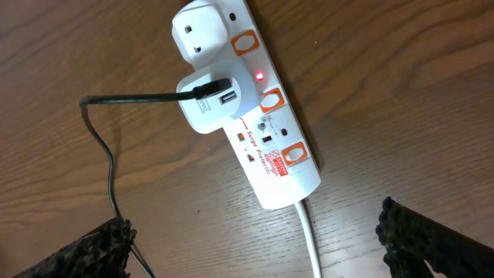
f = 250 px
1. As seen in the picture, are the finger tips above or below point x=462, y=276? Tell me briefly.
In the picture, the finger tips are above point x=462, y=276.
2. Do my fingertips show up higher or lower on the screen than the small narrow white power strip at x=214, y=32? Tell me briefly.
The fingertips are lower in the picture.
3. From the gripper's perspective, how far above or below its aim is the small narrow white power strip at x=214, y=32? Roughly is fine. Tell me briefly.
Around 65 mm up, I think.
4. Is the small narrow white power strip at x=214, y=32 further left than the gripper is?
yes
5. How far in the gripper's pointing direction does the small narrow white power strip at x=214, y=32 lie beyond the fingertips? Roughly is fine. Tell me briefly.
159 mm in the pointing direction.
